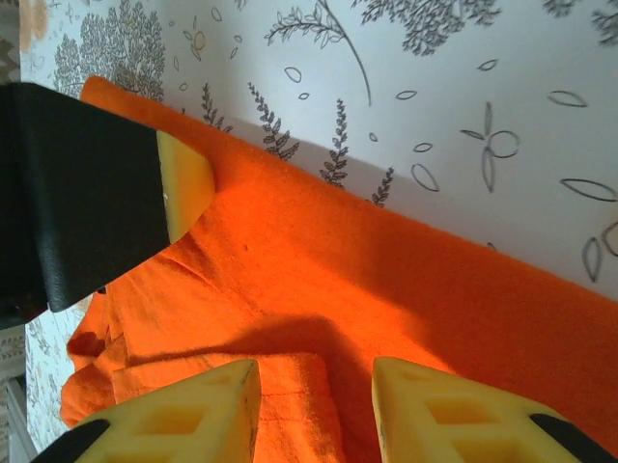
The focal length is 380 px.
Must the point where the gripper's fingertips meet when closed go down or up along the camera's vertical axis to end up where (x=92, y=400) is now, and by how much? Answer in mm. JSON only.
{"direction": "down", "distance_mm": 68}

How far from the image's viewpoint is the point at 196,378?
79mm

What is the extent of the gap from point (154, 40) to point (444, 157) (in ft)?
0.517

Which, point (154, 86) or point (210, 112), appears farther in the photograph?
point (154, 86)

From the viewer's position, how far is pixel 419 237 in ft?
0.329

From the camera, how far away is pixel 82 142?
0.099m

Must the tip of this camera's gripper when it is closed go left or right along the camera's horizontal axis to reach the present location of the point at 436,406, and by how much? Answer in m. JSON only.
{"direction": "right", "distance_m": 0.022}

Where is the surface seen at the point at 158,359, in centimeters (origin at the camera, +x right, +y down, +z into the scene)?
(-7.8, 6.5, 19.0)

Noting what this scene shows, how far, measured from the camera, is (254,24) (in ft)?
0.454

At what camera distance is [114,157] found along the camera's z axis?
0.105m

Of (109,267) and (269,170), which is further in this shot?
(269,170)

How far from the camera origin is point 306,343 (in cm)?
12.9

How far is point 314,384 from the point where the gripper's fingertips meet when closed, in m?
0.026

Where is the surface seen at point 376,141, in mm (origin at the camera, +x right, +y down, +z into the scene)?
(19, -27, 111)

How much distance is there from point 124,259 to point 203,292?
53mm

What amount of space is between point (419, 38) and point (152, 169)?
85 mm

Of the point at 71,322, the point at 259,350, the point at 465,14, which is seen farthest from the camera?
the point at 71,322

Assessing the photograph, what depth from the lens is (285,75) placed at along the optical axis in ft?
0.430

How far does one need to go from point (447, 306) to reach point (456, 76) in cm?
5.8

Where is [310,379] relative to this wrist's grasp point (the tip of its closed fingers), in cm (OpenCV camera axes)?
(-0.2, 1.0, 2.3)

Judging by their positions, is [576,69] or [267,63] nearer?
[576,69]

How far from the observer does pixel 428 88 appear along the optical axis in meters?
0.100

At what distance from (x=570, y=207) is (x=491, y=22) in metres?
0.047

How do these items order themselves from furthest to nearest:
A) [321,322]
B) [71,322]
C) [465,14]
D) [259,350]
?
[71,322] > [259,350] > [321,322] > [465,14]

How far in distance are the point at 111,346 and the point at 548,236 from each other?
0.792ft

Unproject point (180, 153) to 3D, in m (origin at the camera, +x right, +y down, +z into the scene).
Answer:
(-0.042, -0.025, 0.121)

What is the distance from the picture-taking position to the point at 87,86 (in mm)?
196
